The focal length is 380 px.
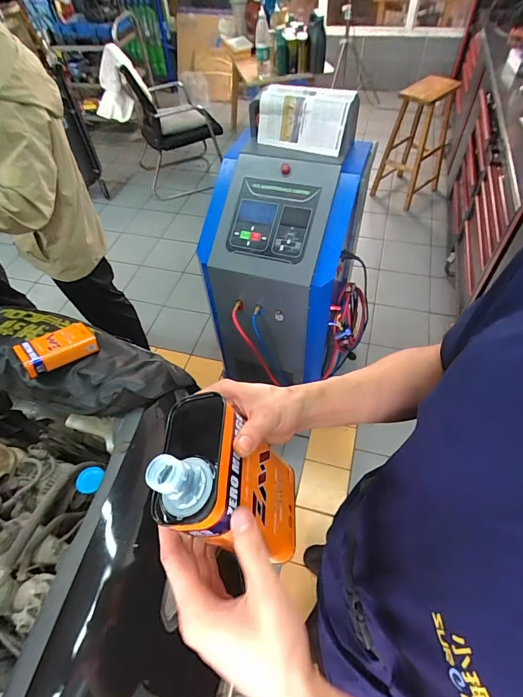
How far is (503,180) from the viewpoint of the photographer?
1618mm

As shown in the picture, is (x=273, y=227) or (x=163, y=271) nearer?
(x=273, y=227)

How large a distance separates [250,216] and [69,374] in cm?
71.0

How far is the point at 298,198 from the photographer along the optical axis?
3.781 feet

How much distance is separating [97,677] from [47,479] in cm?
44.7

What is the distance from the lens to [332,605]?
1.739 ft

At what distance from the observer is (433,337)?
6.896 feet

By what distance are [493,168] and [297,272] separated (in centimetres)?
127.2

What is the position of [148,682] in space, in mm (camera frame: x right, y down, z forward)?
(-245, 724, 819)

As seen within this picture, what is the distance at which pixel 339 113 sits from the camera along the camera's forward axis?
112.1 cm

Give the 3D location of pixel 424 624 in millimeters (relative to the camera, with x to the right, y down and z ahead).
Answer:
(116, 197, 270)

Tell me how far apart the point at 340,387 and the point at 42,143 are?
1.09m

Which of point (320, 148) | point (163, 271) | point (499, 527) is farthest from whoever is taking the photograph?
point (163, 271)

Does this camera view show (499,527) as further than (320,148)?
No

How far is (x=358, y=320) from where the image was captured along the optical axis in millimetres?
1486

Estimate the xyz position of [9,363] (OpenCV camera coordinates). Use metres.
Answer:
(-0.730, 0.044, 1.097)

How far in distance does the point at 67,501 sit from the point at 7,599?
26.6cm

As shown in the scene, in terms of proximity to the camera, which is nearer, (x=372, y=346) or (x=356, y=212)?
(x=356, y=212)

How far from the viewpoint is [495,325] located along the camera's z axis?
321mm

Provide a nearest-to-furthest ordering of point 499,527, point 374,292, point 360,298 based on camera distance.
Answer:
point 499,527 < point 360,298 < point 374,292

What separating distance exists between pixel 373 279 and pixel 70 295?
5.468ft

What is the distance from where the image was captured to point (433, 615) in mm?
258

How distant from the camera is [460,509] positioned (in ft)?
0.84
